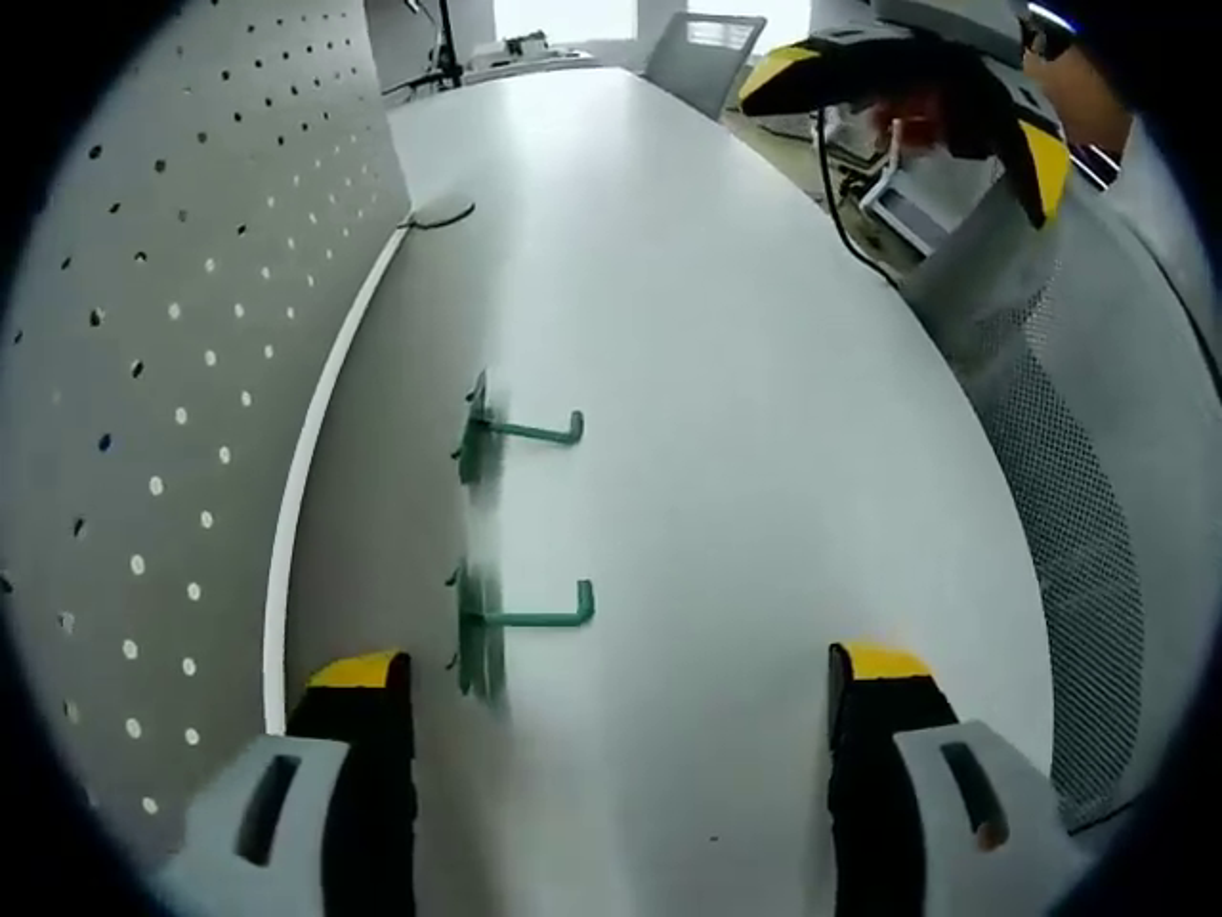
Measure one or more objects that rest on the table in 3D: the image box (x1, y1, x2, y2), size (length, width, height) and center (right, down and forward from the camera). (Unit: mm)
- green pegboard hook: [451, 373, 584, 483]; [42, 40, 16]; [-33, -9, 148] mm

